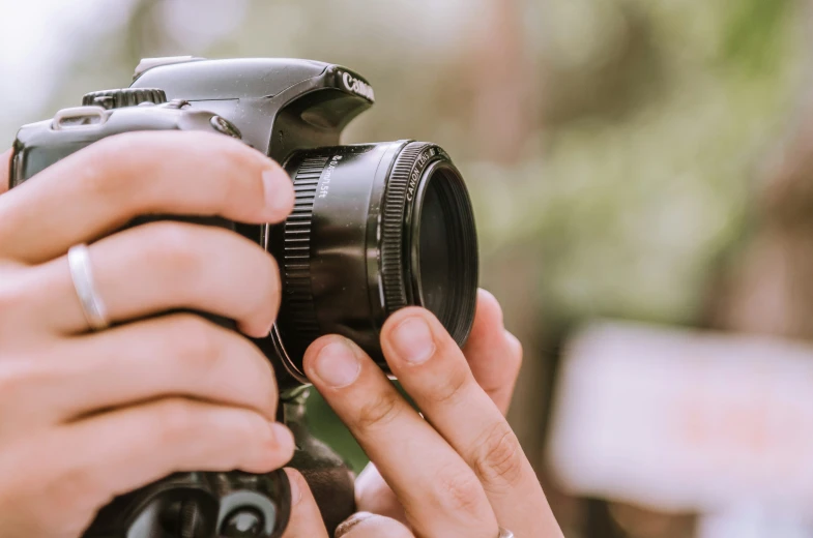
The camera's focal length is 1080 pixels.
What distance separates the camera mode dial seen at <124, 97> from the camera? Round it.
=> Roughly 29 cm.
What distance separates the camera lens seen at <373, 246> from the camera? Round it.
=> Roughly 30 cm.
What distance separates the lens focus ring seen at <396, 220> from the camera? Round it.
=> Roughly 30 cm.
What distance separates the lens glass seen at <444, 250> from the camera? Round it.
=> Roughly 35 cm.
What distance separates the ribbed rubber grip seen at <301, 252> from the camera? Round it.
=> Roughly 31 cm.
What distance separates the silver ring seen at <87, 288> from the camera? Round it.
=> Roughly 25 cm.
